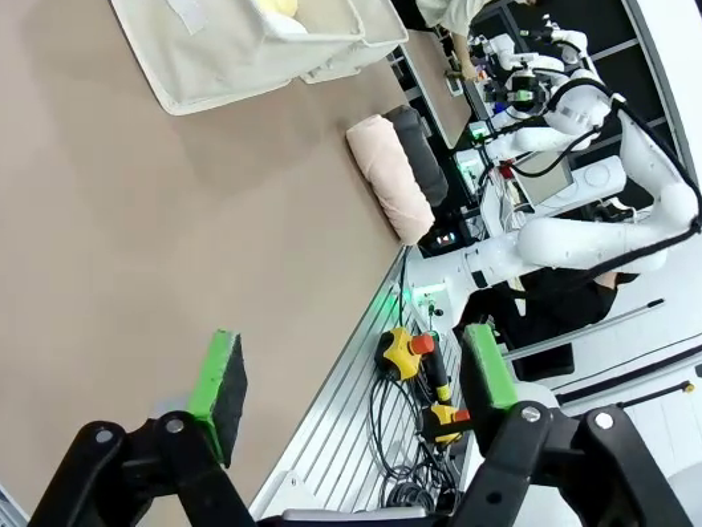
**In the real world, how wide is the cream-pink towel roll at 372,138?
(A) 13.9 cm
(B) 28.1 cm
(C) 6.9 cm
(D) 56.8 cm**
(C)

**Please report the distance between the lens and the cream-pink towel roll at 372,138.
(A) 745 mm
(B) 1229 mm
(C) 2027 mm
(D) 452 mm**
(A)

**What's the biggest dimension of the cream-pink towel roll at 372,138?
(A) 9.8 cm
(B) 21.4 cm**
(B)

